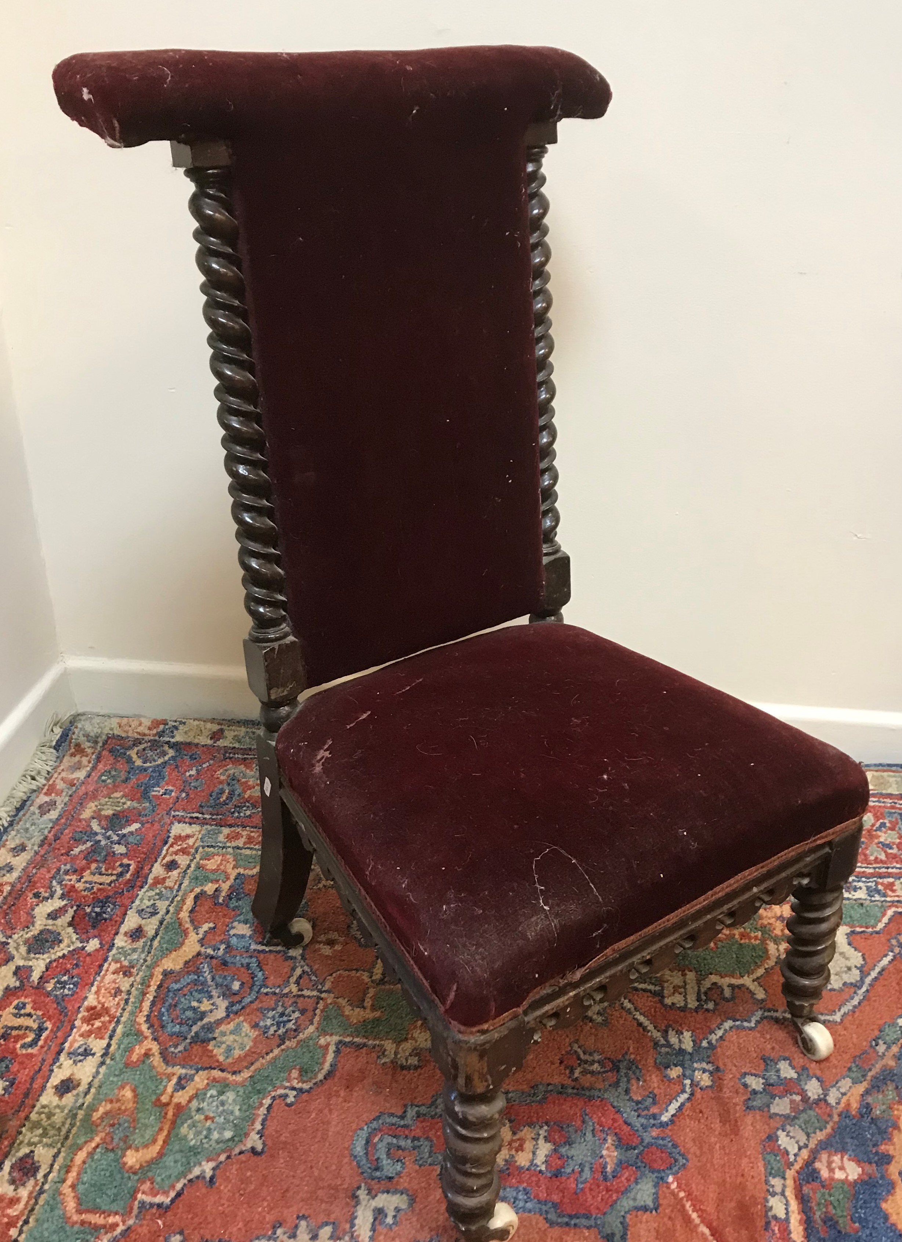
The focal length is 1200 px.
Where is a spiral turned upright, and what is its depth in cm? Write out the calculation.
Location: (238, 403)
Edge pixels: (207, 168), (271, 641)
Size in the image = √((271 - 207)² + (641 - 168)²) = 477 px
Actual size ≈ 41.2 cm
Depth = focal length × actual size / size in the image = 1200 × 41.2 / 477 = 103.6 cm
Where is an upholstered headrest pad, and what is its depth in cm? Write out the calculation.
Location: (318, 91)
Edge pixels: (57, 94), (605, 83)
Size in the image = √((605 - 57)² + (94 - 83)²) = 548 px
Actual size ≈ 44.9 cm
Depth = focal length × actual size / size in the image = 1200 × 44.9 / 548 = 98.3 cm
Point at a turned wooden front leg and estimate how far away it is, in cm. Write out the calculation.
Location: (815, 929)
Edge pixels: (793, 1016), (850, 832)
Size in the image = √((850 - 793)² + (1016 - 832)²) = 193 px
Actual size ≈ 18.7 cm
Depth = focal length × actual size / size in the image = 1200 × 18.7 / 193 = 116.3 cm
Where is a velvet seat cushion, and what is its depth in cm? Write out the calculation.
Location: (546, 804)
Edge pixels: (312, 813), (864, 784)
Size in the image = √((864 - 312)² + (813 - 784)²) = 553 px
Actual size ≈ 46.8 cm
Depth = focal length × actual size / size in the image = 1200 × 46.8 / 553 = 101.6 cm
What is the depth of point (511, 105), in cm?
107.1
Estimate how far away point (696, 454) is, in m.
1.499
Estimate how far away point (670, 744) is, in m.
1.048
